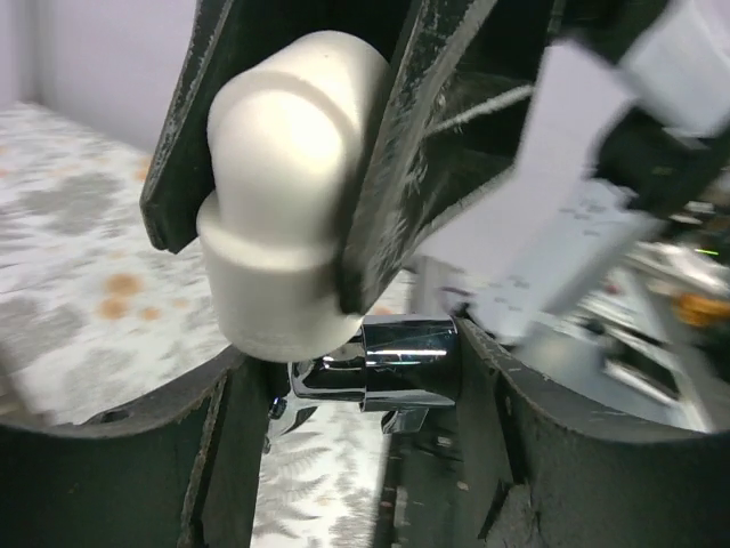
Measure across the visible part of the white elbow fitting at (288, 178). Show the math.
Physical size ≈ 6.8 cm
Endpoints: (270, 359), (303, 38)
Size in pixels = √((303 - 270)² + (359 - 38)²) = 323 px
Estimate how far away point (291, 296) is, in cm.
8.9
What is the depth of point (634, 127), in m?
0.41
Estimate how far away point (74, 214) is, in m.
0.59
